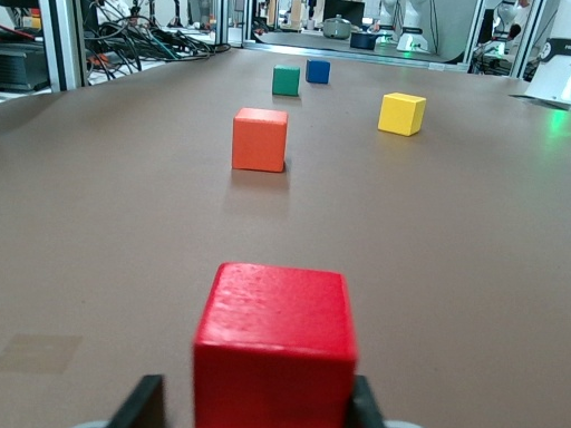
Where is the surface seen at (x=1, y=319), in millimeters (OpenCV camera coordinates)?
(-131, 49, 195)

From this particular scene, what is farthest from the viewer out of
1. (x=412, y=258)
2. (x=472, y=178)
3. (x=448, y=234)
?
(x=472, y=178)

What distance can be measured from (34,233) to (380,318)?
218mm

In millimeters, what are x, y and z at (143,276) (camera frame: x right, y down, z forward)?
(-79, 35, 237)

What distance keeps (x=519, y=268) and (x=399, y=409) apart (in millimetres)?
168

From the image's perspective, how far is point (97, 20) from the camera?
1.214m

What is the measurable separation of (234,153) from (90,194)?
137 millimetres

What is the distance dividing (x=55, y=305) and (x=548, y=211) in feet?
1.315

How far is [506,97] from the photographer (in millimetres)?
1143

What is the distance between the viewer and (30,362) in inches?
6.80

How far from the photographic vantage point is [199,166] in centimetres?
41.3

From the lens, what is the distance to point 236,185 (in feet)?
1.242

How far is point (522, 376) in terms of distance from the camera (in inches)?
7.63

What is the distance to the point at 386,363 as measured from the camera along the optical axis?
0.193m

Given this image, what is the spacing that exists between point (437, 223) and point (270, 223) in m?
0.135

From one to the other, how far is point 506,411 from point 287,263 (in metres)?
0.138

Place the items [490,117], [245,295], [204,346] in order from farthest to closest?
[490,117], [245,295], [204,346]

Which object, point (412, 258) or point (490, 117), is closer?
point (412, 258)

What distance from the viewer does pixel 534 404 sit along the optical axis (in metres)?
0.179

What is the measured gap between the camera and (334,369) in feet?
0.423

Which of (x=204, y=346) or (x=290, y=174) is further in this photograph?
(x=290, y=174)

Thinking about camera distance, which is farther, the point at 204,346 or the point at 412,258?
the point at 412,258

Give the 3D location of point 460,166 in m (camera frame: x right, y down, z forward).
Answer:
(0.202, -0.055, 0.502)
